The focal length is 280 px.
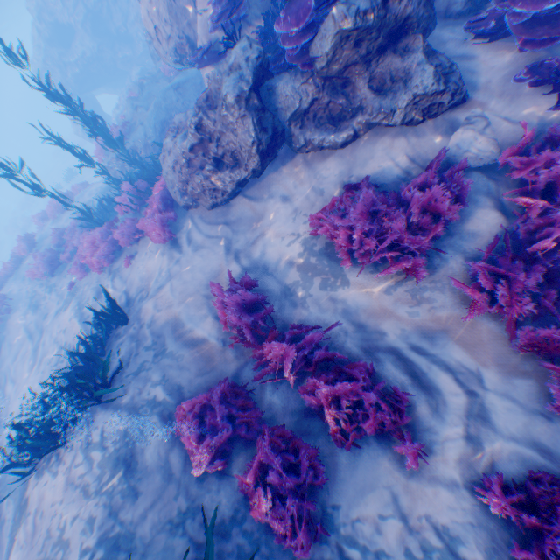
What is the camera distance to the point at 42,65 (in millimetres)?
20406

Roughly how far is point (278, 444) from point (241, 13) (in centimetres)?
873

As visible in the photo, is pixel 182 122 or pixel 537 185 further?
pixel 182 122

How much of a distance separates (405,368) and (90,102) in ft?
101

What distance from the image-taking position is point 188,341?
18.9 feet

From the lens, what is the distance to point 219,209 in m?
7.49

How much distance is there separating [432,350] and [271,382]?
258cm

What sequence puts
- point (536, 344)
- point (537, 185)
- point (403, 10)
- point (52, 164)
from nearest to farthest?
point (536, 344)
point (537, 185)
point (403, 10)
point (52, 164)

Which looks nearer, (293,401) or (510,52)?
(293,401)

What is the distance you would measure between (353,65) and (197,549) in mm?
7834

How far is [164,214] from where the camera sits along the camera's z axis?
8.01 meters

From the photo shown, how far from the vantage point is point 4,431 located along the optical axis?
910cm

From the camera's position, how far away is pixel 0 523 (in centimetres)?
721

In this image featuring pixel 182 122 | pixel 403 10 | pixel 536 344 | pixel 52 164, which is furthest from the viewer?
pixel 52 164

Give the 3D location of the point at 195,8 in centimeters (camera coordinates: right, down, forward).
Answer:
(-258, -832, 857)

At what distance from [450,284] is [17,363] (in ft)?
48.9

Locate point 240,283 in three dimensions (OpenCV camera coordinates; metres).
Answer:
(-0.79, 0.06, 5.54)

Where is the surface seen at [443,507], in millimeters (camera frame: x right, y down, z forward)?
(1805, 2512, 3098)

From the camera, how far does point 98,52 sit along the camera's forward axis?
67.4 ft

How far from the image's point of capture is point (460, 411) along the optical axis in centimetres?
351

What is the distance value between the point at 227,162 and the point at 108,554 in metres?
7.17

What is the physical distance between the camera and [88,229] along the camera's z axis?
11.3 metres
